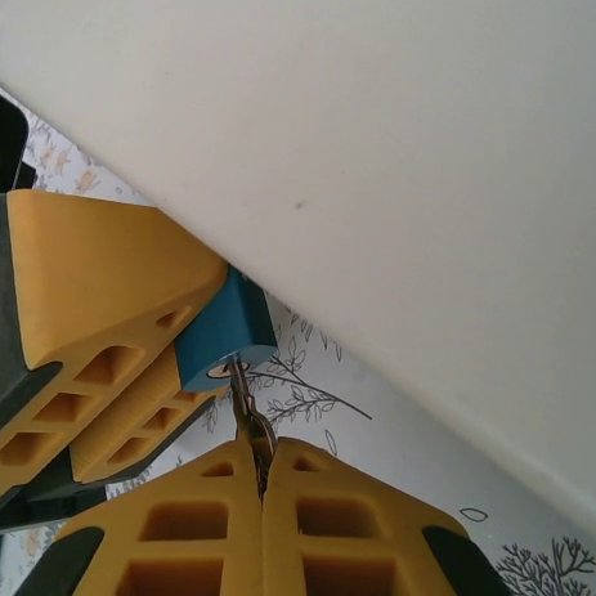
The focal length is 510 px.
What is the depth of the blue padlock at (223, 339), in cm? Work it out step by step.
True size ≈ 1.5 cm
Opposite edges: (196, 319), (256, 363)
Size in the image = √((256 - 196)² + (363 - 319)²) = 74 px
Distance = focal length · true size / size in the image = 510 · 1.5 / 74 = 10.3 cm
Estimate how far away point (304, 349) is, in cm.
15.0
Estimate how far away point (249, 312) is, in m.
0.096
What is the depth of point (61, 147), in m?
0.327
